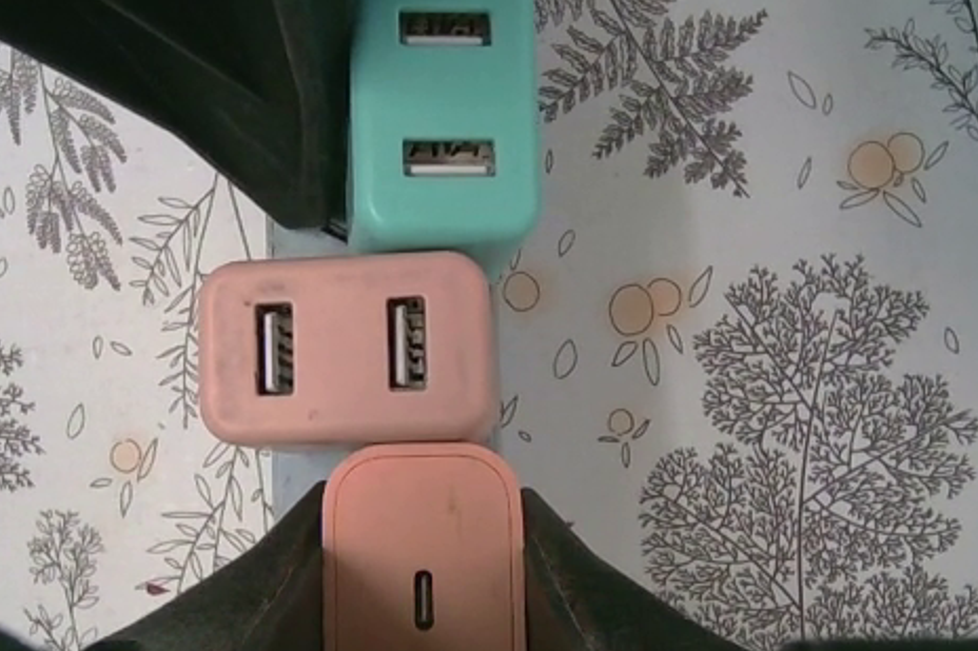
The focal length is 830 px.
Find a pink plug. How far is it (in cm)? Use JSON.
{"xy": [344, 348], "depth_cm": 11.1}
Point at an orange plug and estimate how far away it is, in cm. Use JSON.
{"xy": [424, 601], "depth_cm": 11.4}
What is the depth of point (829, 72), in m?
0.179
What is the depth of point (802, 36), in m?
0.179
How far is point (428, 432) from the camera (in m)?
0.111
